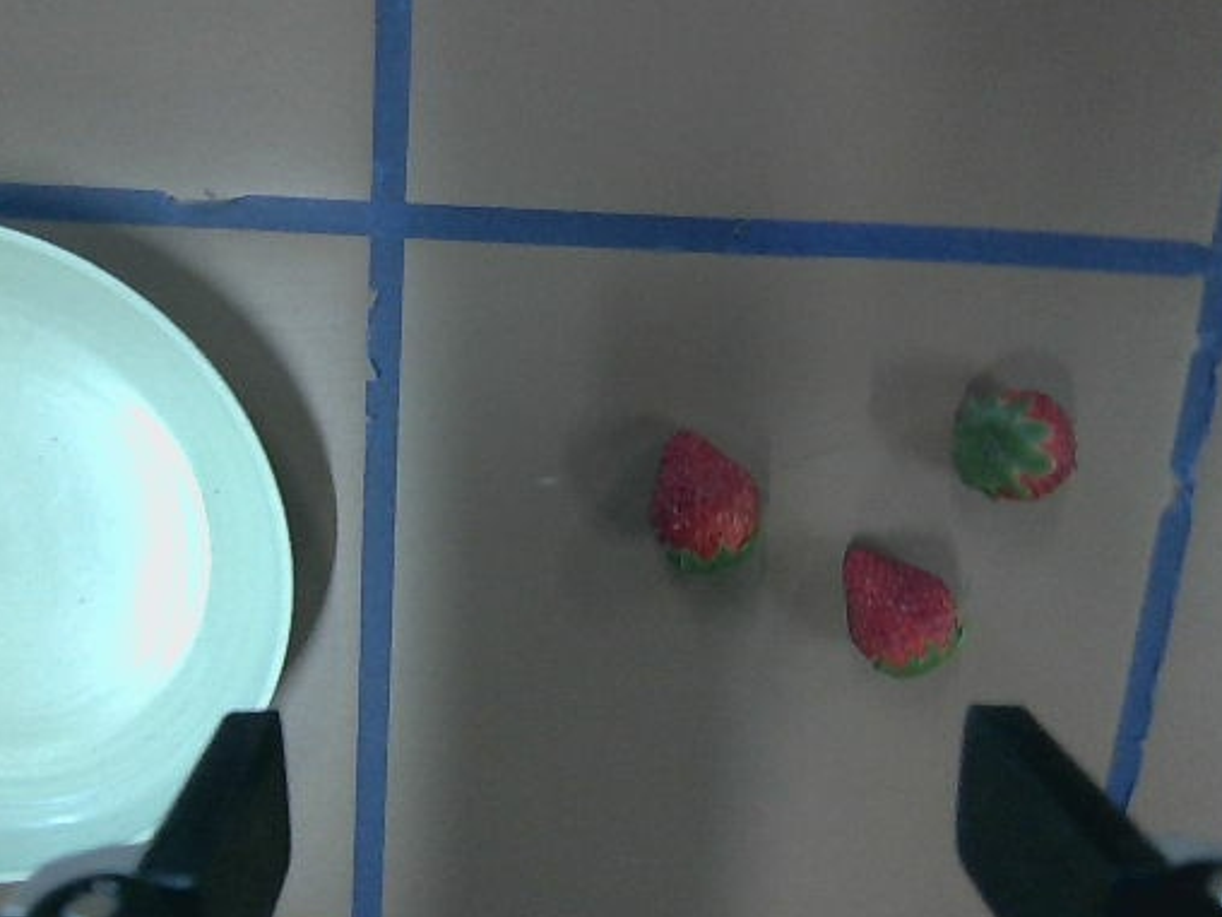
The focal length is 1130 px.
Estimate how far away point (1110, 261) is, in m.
0.318
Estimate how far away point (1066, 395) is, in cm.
32.8
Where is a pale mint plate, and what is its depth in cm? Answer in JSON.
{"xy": [20, 545], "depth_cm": 33.3}
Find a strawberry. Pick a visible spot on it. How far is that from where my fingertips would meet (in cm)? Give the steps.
Where the fingertips would meet: at (619, 742), depth ≈ 15.9 cm
Strawberry: at (703, 511), depth ≈ 30.8 cm
Forward = object depth − fingertip depth = 30.8 − 15.9 = 14.9 cm
Right of the fingertips ≈ 3.4 cm
Down from the fingertips ≈ -2.7 cm
Distance = √(forward² + right² + down²) = √(14.9² + 3.4² + (-2.7)²) = 15.5 cm
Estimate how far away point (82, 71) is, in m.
0.308
